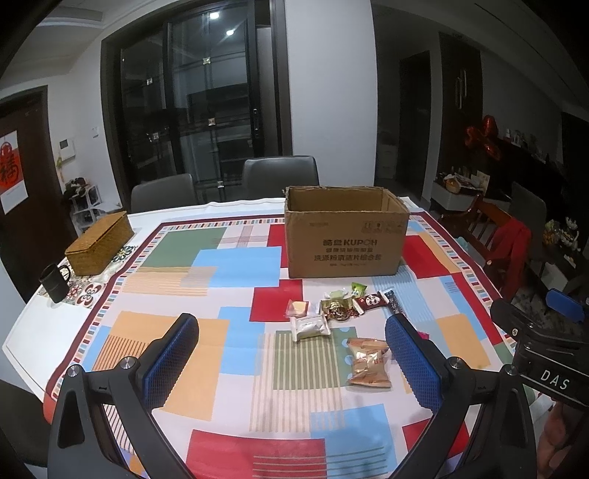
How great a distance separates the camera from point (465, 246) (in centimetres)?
73.0

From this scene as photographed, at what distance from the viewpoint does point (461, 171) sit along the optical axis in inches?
78.91

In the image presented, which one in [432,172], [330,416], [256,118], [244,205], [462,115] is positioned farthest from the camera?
[432,172]

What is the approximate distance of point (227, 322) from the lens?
1.214ft

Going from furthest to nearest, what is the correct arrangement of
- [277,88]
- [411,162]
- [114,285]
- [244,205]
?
1. [411,162]
2. [277,88]
3. [244,205]
4. [114,285]

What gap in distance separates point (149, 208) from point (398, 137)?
11.746 ft

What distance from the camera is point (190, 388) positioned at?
0.864 ft

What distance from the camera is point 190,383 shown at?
0.271 metres

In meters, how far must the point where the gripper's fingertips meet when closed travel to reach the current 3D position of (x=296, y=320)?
0.231

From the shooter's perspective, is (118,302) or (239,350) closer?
(239,350)

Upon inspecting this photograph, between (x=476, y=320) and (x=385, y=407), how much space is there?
0.857 ft

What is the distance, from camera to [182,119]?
1352mm

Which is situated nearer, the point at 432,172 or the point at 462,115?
the point at 462,115

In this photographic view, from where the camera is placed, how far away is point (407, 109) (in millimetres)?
2584

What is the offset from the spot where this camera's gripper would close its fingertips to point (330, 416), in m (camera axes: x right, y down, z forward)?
(0.050, 0.178, 0.101)

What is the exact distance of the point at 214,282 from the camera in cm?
46.1

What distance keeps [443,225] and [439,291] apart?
55.1cm

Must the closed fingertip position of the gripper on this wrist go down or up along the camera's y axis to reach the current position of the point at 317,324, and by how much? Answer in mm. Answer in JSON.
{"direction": "down", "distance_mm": 78}

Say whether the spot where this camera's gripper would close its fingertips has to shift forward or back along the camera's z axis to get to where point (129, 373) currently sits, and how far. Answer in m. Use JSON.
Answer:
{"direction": "back", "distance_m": 0.073}

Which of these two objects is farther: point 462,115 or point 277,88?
point 462,115

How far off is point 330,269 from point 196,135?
1556 millimetres

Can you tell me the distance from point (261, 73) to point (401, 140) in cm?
266.9

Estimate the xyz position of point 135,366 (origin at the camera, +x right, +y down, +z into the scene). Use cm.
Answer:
(-5.8, 4.3, 6.1)

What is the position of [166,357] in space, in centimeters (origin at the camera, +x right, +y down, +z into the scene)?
(-5.0, 4.3, 7.4)

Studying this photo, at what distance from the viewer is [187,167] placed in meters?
1.581

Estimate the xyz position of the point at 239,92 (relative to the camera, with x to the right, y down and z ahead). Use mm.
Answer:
(-360, -1094, 1263)

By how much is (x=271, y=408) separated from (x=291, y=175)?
0.985 metres
